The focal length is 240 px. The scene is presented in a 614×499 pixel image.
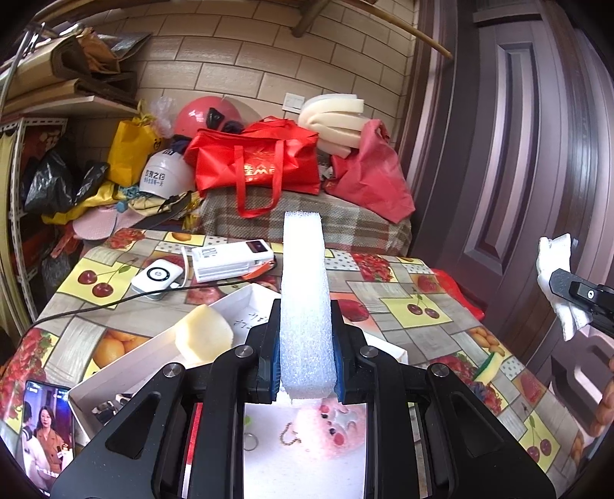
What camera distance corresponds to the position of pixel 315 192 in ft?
2.428

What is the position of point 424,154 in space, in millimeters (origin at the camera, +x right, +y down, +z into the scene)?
(483, -391, 805)

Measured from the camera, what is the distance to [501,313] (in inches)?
22.67

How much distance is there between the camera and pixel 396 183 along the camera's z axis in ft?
2.368

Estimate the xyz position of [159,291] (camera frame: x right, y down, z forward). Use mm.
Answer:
(-205, 57, 287)

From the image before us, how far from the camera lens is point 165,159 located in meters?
0.631

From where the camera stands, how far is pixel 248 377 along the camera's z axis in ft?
0.218

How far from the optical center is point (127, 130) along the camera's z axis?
50.6 centimetres

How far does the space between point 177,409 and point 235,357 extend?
0.027m

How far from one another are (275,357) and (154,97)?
1092mm

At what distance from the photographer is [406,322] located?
15.93 inches

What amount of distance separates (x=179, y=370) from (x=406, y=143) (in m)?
1.058

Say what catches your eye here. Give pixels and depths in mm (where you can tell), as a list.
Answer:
- white box [146,365]: 179 mm
- white foam strip [303,269]: 98 mm
- phone [46,430]
- power bank [230,261]: 392 mm
- white cloth [553,265]
- pale yellow sponge chunk [203,338]: 217 mm

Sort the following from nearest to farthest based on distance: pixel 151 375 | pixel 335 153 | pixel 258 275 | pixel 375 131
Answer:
pixel 151 375
pixel 258 275
pixel 375 131
pixel 335 153

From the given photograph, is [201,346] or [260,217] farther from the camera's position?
[260,217]

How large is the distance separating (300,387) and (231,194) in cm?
63.4

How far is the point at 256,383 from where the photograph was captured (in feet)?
0.211

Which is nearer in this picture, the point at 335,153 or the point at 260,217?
the point at 260,217
